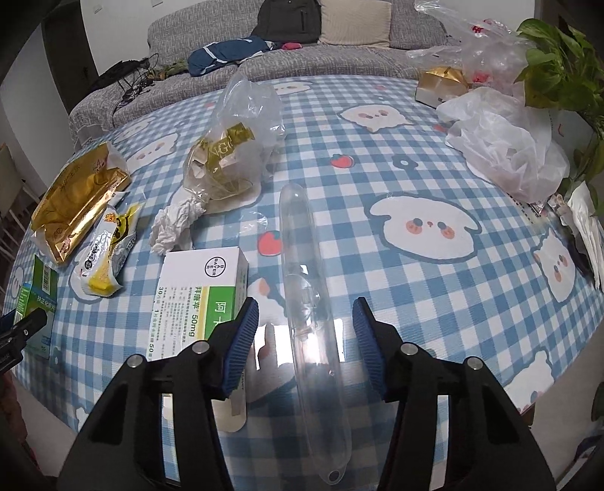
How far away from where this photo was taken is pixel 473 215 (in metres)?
0.184

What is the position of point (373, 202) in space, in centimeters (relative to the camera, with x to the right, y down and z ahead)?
(5.7, -3.8, 19.4)

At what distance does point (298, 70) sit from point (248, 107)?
2.446 ft

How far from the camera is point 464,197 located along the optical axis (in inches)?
7.75

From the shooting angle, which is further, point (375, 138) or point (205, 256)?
point (375, 138)

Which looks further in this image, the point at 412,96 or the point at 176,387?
the point at 412,96

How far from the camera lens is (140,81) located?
797mm

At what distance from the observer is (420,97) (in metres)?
0.320

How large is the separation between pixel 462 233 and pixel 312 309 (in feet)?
0.479

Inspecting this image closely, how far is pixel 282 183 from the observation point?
211mm

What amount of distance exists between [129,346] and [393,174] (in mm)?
284

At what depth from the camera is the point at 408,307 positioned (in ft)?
0.470

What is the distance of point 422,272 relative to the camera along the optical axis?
156 millimetres

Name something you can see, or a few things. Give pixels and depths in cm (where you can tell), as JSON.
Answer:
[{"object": "clear plastic tube", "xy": [305, 302]}, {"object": "white Bayer box", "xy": [199, 295], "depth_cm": 13.0}]

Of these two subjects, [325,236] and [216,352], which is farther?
[325,236]

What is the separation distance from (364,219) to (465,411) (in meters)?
0.157

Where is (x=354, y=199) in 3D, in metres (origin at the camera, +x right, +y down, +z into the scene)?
(0.040, -0.040, 0.196)

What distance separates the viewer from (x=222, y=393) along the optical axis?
0.204ft
